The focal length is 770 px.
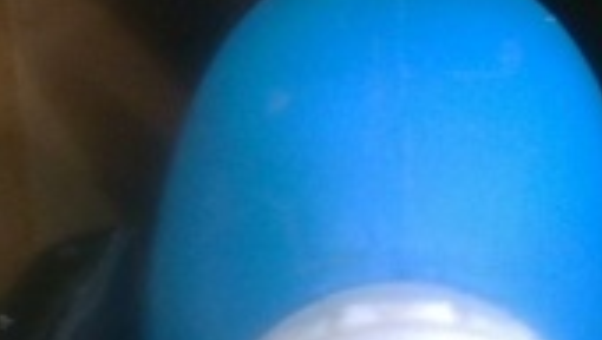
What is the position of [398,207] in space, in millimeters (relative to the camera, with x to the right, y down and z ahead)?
(9, 3, 70)

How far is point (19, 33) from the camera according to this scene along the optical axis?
10.4cm

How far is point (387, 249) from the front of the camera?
6.8cm

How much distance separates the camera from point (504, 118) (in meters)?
0.075

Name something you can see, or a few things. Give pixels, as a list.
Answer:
- blue bottle [405, 175]

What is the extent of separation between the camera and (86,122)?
12.5 cm

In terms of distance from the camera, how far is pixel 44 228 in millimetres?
89

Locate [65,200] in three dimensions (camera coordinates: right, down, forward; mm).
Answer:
(-30, 4, 97)

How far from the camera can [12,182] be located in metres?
0.090

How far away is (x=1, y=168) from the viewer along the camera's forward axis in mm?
95

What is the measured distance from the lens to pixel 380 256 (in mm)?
68
